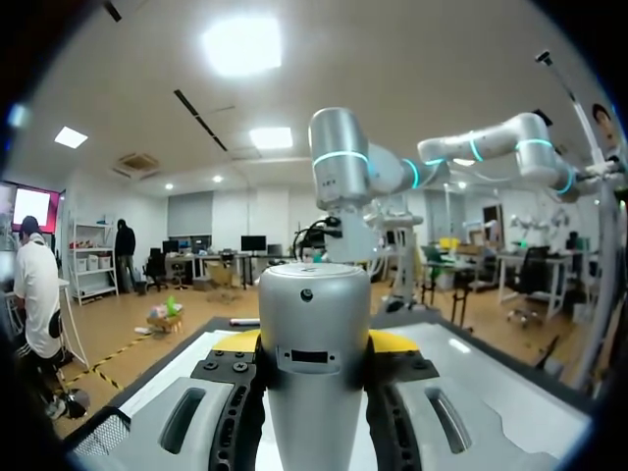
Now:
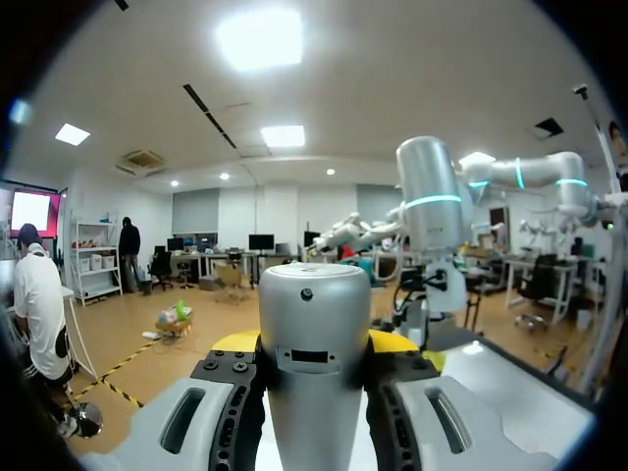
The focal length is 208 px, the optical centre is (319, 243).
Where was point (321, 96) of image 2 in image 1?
[304, 98]
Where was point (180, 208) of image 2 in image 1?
[174, 211]
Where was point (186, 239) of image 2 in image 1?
[181, 242]
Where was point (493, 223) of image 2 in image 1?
[485, 220]
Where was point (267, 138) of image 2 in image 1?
[256, 141]
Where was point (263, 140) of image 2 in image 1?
[252, 143]
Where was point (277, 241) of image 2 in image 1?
[269, 242]
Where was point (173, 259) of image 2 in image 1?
[167, 260]
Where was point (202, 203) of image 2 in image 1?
[196, 206]
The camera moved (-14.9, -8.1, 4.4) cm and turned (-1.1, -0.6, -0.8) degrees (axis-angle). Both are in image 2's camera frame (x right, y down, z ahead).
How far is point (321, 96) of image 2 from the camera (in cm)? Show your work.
Same point in image 1: (304, 98)
Lens distortion: too large to triangulate
Depth by eye ~ 190.5 cm
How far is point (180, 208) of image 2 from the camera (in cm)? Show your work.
Same point in image 1: (174, 211)
Lens distortion: too large to triangulate
Depth by eye ~ 452.4 cm
